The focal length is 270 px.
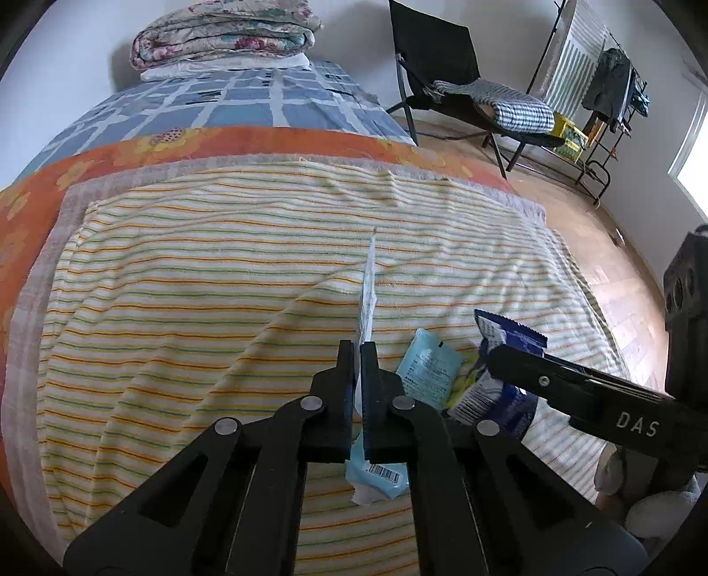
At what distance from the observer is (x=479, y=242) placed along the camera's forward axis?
248 millimetres

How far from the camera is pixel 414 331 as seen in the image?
0.17m

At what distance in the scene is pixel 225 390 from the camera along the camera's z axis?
0.11 meters

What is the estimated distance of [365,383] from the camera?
89mm

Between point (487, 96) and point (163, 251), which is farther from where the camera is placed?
point (487, 96)

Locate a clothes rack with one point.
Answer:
(610, 97)

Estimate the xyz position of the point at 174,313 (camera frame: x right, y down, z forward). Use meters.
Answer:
(-0.103, 0.019, 0.131)

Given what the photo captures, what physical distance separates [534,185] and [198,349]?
187.7cm

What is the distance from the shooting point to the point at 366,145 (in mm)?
352

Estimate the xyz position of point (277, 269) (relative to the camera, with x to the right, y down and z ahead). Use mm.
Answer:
(-49, -6, 168)

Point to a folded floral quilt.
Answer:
(225, 35)

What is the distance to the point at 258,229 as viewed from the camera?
18.3cm

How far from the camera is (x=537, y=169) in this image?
1654 millimetres

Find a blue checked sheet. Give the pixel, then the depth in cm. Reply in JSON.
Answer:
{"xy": [248, 101], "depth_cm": 45.8}

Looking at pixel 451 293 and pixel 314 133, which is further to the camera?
pixel 314 133

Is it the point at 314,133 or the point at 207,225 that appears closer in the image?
the point at 207,225

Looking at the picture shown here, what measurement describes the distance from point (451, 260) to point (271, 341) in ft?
0.51

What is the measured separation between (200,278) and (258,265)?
1.53 inches

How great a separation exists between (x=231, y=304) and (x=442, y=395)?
130mm

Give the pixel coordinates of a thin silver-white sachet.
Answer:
[367, 292]

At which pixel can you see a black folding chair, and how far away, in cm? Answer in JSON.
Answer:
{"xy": [447, 66], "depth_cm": 99.1}

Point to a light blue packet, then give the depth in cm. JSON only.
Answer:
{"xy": [427, 372], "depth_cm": 14.3}

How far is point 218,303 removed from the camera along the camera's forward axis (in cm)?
14.2
